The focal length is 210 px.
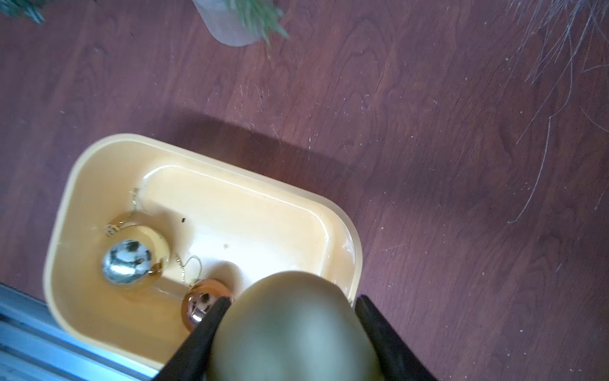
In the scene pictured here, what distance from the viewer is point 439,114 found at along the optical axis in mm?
231

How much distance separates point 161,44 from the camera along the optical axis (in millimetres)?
231

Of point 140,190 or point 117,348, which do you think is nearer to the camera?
point 117,348

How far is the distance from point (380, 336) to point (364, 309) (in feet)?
0.052

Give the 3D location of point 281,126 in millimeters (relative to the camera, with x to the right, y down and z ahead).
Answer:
(-15, -61, 232)

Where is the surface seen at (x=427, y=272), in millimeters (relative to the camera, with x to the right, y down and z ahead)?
(147, 87, 236)

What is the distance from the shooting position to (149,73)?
0.761 feet

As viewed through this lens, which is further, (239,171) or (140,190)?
(140,190)

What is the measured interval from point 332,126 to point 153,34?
21.5 cm

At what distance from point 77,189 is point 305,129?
20.6cm

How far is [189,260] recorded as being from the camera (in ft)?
0.759

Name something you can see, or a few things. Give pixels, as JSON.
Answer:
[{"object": "matte gold ball", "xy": [293, 326]}]

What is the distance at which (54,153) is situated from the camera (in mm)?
234

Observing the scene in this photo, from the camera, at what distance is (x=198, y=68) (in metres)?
0.231

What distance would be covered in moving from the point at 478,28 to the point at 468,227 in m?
0.200

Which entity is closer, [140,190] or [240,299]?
[240,299]

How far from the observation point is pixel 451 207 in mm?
234

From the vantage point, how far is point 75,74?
0.232m
